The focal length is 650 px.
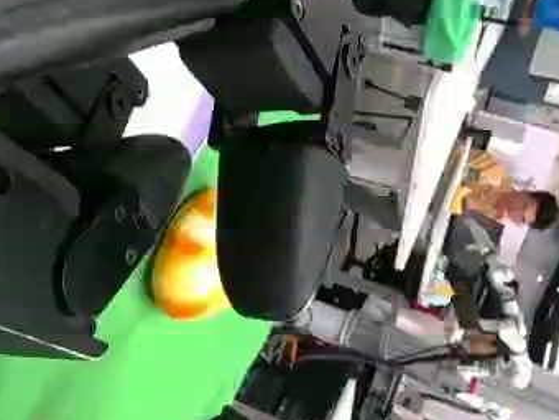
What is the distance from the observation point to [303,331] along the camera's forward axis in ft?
9.777

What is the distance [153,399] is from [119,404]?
6.0 cm

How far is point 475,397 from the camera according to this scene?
2670mm

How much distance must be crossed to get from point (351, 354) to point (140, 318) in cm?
248.6

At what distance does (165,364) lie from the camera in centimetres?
54.6

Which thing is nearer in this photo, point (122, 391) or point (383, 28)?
point (122, 391)

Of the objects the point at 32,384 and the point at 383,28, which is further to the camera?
the point at 383,28

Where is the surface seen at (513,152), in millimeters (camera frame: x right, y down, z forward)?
(2235, -554, 6202)

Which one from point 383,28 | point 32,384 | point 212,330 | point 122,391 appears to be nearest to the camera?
point 32,384

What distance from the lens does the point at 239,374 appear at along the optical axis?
74.4cm

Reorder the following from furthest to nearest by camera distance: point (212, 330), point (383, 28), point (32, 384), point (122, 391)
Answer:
point (383, 28) > point (212, 330) > point (122, 391) > point (32, 384)

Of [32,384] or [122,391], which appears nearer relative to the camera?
[32,384]

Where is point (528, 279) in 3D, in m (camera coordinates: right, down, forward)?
(2.273, 0.631, 5.982)

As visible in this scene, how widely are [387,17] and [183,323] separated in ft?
2.368

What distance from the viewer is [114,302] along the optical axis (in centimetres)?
43.6

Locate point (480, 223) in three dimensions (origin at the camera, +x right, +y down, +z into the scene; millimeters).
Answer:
(849, 55, 2757)

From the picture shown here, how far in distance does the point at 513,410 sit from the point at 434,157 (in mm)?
1637

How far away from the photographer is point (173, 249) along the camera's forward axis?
0.469m

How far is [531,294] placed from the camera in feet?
19.616

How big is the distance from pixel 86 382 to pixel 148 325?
0.075 metres

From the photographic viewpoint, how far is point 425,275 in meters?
2.634

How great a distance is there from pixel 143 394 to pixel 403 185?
97.0 centimetres

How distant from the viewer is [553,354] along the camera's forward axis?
5.740 m
